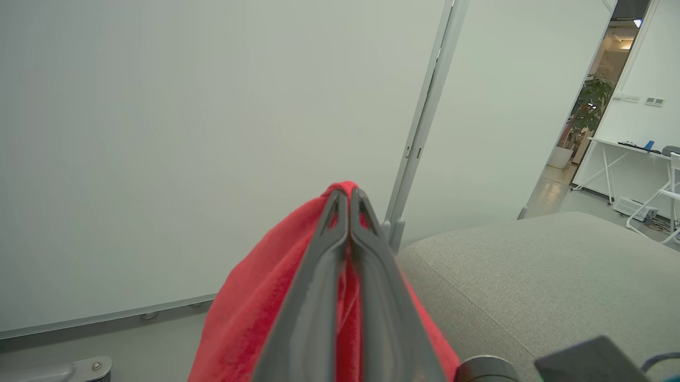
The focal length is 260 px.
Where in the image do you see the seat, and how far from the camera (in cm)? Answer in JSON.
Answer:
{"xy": [530, 275], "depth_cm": 50.2}

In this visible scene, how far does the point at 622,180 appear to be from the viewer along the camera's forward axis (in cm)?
292.2

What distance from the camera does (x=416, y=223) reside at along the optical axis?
971 millimetres

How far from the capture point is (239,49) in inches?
18.37

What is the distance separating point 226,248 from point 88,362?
31.4 centimetres

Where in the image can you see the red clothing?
(255, 297)

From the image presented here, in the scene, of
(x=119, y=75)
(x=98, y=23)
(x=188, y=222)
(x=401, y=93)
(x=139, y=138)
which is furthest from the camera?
(x=401, y=93)

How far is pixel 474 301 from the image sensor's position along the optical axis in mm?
452

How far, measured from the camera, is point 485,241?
2.016 feet

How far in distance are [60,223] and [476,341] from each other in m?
0.746

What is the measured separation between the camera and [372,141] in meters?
0.721

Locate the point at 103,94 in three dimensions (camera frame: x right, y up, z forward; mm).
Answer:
(-379, 141, 398)

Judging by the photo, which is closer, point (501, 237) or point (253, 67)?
point (253, 67)

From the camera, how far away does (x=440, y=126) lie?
824mm

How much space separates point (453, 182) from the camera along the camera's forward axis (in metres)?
0.978

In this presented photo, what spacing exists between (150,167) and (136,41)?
0.215 m

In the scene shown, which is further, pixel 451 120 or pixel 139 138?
pixel 451 120

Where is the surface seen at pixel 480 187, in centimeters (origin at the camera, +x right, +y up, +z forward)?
(58.7, -1.9, 108.4)

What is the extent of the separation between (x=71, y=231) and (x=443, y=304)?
2.281 feet
